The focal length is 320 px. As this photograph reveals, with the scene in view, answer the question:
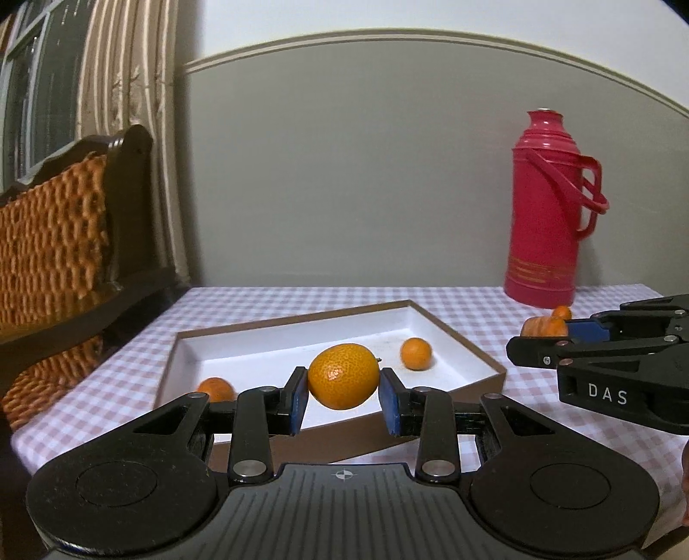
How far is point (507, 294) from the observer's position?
1.927 feet

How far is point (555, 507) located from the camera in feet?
0.136

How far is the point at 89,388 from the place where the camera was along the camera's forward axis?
316 millimetres

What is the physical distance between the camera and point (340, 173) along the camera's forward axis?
62.9 centimetres

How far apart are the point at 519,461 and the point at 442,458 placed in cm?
1.8

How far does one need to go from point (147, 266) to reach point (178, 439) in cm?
69.6

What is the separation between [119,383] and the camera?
336 millimetres

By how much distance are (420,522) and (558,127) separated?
2.108 feet

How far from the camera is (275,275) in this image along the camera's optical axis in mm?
720

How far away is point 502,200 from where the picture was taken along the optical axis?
604 mm

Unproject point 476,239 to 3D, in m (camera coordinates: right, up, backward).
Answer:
(0.280, 0.124, -0.640)

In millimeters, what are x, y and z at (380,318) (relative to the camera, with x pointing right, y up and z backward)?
(52, -30, -455)

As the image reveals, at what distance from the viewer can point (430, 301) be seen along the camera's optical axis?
22.76 inches

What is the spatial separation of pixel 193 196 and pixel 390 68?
526 mm

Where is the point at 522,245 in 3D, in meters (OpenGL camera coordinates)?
(0.329, 0.096, -0.526)

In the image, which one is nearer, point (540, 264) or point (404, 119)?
point (540, 264)

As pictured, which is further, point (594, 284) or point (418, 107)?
point (594, 284)

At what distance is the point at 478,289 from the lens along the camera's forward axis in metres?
0.624

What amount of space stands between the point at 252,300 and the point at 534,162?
0.578 m

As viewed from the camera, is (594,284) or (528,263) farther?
(594,284)

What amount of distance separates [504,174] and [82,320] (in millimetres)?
828
